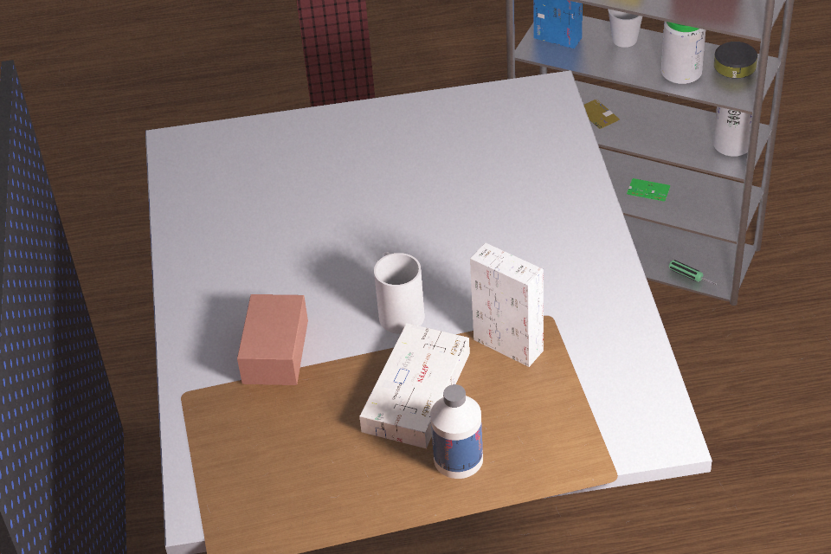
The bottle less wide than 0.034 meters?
Nope.
